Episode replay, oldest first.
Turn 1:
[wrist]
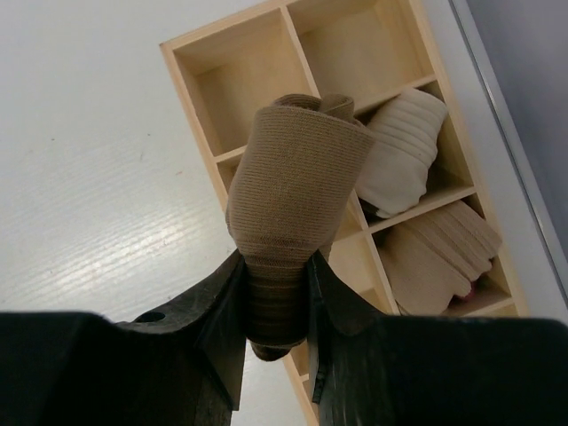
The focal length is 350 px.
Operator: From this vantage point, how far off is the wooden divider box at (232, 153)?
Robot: Approx. 0.215 metres.
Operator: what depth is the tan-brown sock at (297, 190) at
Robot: Approx. 0.113 metres.
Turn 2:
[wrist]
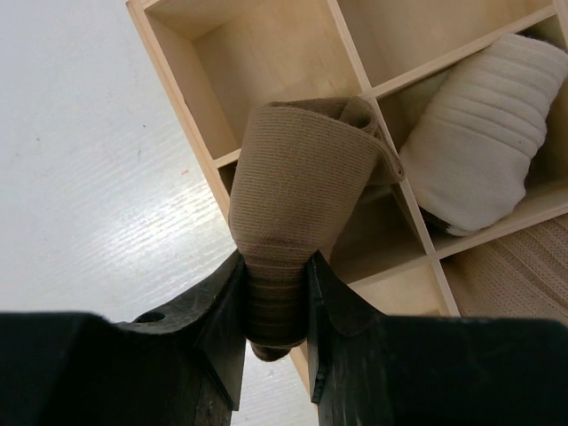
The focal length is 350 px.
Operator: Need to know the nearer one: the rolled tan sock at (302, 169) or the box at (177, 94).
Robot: The rolled tan sock.
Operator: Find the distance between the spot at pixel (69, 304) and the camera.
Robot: Approx. 0.246 metres.
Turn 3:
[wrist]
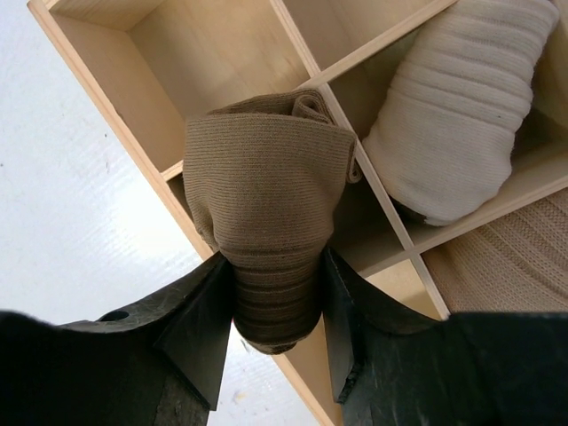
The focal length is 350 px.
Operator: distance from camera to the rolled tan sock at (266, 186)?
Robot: Approx. 0.107 metres.
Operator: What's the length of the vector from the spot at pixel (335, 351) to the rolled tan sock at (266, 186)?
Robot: Approx. 0.053 metres.
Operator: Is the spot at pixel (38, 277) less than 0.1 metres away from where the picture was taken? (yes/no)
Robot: No.
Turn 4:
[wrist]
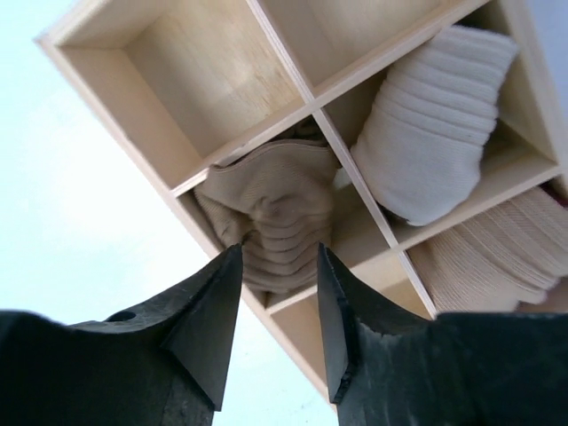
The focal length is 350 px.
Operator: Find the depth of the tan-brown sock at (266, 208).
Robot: Approx. 0.156 metres.
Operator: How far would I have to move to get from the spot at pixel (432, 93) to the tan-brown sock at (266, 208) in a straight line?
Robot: Approx. 0.081 metres.
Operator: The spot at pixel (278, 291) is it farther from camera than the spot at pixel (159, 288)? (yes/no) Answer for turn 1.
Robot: No.
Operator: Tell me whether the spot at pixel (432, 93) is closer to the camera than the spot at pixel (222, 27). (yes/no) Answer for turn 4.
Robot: Yes.
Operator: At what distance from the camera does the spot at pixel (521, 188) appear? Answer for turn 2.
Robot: Approx. 0.148 metres.
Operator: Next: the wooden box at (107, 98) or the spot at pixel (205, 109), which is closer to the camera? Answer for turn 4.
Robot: The wooden box at (107, 98).
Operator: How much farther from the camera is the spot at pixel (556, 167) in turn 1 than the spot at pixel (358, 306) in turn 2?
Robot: 0.194 metres.
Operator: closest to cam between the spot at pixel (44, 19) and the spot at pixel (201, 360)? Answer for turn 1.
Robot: The spot at pixel (201, 360).
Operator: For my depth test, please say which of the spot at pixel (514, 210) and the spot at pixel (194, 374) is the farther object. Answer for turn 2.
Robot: The spot at pixel (514, 210).
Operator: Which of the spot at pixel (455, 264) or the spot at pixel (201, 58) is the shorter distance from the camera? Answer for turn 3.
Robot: The spot at pixel (455, 264).
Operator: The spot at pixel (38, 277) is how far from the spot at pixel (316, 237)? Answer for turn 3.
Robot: Approx. 0.220 metres.
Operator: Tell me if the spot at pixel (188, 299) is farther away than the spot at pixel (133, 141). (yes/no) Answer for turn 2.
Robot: No.
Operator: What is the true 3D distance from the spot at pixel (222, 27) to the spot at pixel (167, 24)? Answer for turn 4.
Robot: Approx. 0.028 metres.
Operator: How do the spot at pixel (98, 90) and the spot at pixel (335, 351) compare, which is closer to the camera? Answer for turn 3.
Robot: The spot at pixel (335, 351).
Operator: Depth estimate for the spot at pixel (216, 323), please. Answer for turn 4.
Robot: Approx. 0.102 metres.
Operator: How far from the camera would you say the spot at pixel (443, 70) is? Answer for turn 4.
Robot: Approx. 0.127 metres.
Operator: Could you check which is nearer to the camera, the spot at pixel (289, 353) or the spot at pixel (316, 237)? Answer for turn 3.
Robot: The spot at pixel (316, 237).
